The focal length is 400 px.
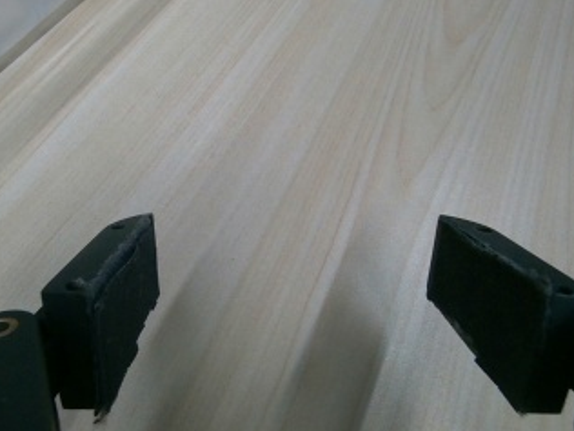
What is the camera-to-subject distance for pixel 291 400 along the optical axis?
0.364 ft

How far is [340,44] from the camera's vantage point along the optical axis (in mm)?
175

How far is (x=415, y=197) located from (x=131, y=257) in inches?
4.14

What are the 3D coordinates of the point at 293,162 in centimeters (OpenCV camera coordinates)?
(0.2, -1.9, 14.5)

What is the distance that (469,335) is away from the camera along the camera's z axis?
0.084 metres

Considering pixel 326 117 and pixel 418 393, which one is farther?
pixel 326 117

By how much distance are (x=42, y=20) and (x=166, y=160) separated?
0.263 ft

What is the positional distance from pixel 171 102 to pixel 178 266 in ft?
0.213

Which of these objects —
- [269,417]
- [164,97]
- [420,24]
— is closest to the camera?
[269,417]

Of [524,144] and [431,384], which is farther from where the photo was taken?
[524,144]

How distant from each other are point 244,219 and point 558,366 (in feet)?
0.297

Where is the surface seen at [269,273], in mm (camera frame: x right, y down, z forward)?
(-6, 18, 126)

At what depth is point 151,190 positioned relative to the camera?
131mm

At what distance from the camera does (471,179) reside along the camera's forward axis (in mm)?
154

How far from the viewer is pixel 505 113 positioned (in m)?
0.172

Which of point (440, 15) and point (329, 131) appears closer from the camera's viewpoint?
point (329, 131)

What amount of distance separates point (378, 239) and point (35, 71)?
142 mm

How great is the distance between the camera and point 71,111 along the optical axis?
139mm

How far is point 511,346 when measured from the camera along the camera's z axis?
0.239ft

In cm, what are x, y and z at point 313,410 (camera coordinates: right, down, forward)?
(0.7, 5.5, 11.1)

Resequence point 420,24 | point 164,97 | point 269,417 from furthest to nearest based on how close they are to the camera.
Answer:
point 420,24
point 164,97
point 269,417

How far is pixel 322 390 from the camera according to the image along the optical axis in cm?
11.4

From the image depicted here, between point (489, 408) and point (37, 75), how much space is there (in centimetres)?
19.1
